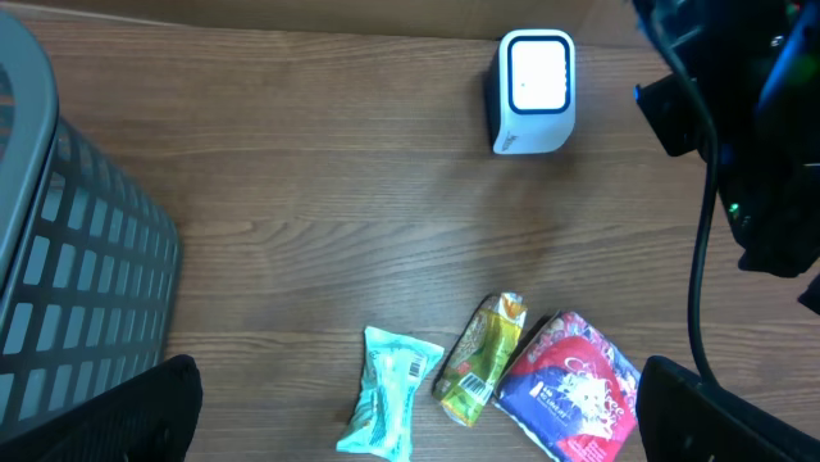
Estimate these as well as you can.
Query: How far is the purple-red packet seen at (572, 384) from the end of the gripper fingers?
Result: ~368 millimeters
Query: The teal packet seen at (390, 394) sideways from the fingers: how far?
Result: 23 millimeters to the left
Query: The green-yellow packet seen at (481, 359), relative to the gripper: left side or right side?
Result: right
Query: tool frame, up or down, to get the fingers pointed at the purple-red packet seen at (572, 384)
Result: down
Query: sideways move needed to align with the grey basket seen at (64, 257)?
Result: 210 millimeters to the left
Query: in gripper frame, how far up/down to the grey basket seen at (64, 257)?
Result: 51 millimeters down
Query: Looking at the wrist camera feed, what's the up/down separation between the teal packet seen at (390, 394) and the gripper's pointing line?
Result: 256 millimeters down
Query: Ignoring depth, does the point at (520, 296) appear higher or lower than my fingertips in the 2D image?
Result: higher
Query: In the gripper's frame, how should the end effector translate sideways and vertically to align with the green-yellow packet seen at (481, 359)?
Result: 68 millimeters to the right, 227 millimeters down
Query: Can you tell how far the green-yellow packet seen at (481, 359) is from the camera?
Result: ~418 millimeters
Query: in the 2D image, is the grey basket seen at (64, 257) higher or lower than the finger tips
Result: higher
